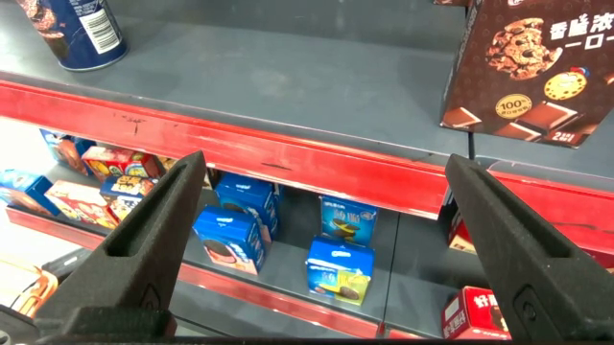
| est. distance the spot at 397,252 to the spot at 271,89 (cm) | 44 |
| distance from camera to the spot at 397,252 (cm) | 59 |
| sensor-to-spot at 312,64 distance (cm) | 30 |
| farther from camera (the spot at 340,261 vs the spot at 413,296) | spot at 413,296 |
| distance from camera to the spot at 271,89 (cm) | 28 |
